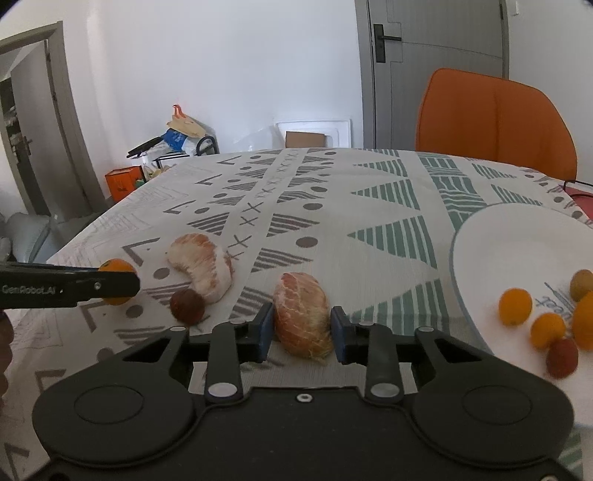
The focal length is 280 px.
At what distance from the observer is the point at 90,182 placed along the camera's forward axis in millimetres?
2044

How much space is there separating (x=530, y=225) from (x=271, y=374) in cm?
23.8

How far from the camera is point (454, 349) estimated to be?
2.87 inches

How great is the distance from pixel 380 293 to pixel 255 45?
1.730 m

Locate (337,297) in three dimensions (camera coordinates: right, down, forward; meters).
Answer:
(0.022, 0.036, 0.187)

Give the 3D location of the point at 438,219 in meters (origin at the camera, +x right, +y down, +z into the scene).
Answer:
(0.130, -0.024, 0.246)

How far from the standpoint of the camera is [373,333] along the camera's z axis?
90 mm

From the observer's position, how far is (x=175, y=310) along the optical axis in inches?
6.79

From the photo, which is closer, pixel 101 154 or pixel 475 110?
pixel 475 110

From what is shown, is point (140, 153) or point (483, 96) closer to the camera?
point (483, 96)

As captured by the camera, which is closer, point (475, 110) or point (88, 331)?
point (88, 331)

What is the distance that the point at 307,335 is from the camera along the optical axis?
0.122 metres

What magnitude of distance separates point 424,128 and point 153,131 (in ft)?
6.760

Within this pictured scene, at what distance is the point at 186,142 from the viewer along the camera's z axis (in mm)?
1595

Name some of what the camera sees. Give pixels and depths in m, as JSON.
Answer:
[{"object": "worktop", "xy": [370, 229], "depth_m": 0.245}, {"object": "larger segment", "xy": [202, 266], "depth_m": 0.210}, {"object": "brown fruit", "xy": [187, 306], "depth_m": 0.173}, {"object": "white plate", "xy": [481, 251], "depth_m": 0.170}]

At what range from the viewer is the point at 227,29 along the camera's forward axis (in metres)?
1.293

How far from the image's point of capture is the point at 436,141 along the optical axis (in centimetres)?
54.3

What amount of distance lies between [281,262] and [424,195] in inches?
7.03
